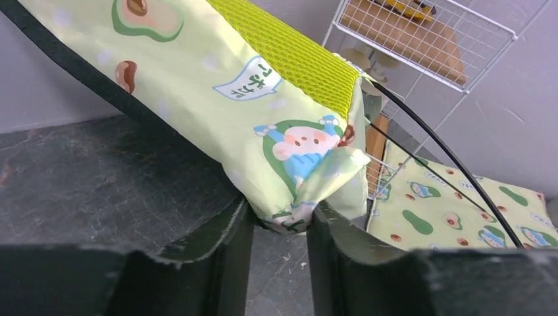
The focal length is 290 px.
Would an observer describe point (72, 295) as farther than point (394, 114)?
No

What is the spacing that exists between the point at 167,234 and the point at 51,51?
0.252 m

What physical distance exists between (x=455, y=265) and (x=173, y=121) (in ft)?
0.431

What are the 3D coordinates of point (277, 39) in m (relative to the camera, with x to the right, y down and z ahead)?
(-0.004, -0.074, 0.175)

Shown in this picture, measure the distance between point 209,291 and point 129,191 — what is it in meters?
0.379

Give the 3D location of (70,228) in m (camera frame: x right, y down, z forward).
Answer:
(-0.244, 0.080, 0.322)

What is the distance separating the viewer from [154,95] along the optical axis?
0.141 metres

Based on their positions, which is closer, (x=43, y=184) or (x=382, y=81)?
(x=43, y=184)

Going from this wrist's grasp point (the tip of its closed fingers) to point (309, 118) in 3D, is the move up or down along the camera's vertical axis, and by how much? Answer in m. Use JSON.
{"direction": "up", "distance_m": 0.039}

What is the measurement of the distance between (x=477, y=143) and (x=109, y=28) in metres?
0.761

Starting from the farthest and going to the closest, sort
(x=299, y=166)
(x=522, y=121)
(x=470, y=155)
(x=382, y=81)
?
(x=470, y=155) > (x=522, y=121) > (x=382, y=81) > (x=299, y=166)

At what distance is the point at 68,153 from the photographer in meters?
0.382

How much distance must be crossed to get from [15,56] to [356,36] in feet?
1.353

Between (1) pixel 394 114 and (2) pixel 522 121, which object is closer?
(2) pixel 522 121

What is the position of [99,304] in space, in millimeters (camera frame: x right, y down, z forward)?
(-19, 15, 30)

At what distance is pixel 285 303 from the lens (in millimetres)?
347

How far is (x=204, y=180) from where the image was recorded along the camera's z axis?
1.407 ft

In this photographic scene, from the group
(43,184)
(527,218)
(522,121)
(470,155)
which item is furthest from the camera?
(470,155)

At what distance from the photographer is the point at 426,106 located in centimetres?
72.7

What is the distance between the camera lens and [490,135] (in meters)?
0.648

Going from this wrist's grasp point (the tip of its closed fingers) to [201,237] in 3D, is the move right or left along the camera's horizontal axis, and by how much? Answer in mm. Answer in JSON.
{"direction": "left", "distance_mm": 23}

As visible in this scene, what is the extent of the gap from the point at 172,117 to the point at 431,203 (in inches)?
20.60

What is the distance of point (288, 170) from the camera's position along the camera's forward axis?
0.406 feet

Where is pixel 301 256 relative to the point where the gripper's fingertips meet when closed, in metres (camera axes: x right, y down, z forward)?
(0.026, 0.119, 0.249)

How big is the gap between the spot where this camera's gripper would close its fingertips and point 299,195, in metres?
0.030

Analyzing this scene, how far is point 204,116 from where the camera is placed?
134 millimetres

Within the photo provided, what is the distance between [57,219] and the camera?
32.3cm
